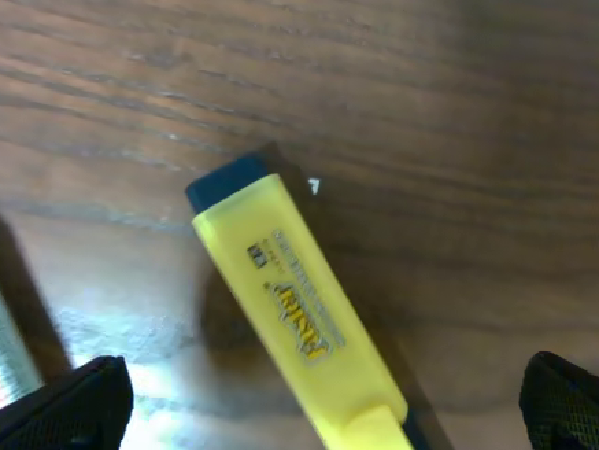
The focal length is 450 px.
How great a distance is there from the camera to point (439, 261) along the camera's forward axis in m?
0.131

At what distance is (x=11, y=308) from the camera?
12.7 cm

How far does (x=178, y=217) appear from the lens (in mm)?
129

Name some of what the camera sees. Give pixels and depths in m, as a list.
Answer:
- yellow highlighter (284, 297): 0.116 m
- table (490, 214): 0.132 m

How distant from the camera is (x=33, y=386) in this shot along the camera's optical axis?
11.9 cm

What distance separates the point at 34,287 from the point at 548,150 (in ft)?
0.512

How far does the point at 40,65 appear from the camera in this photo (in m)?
0.128

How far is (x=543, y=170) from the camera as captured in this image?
0.434ft

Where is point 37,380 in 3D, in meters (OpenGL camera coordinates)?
(-0.069, -0.041, -0.121)

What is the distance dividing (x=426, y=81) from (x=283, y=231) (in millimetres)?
63

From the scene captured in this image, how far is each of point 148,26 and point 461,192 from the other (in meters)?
0.103

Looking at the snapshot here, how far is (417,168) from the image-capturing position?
131 mm

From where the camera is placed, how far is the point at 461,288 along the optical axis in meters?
0.131

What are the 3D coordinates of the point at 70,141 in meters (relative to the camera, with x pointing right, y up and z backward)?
(-0.064, 0.023, -0.128)
